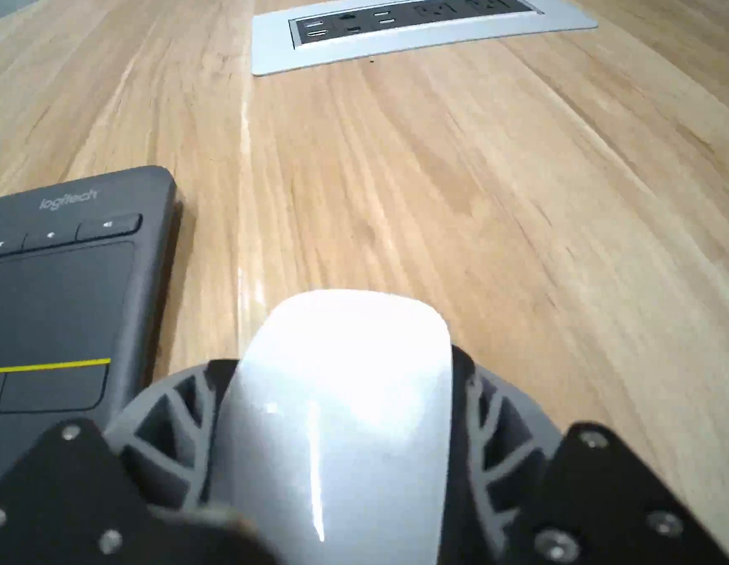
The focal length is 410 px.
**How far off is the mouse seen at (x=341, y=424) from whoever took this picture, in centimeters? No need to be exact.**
10 centimeters

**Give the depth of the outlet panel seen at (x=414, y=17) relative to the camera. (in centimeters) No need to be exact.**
28 centimeters

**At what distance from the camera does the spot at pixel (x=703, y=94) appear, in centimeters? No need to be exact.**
20 centimeters

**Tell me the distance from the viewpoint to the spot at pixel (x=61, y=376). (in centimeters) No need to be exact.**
11 centimeters

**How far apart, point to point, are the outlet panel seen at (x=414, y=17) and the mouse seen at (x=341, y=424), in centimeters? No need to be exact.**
30 centimeters

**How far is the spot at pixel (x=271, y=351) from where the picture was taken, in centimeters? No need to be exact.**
11 centimeters

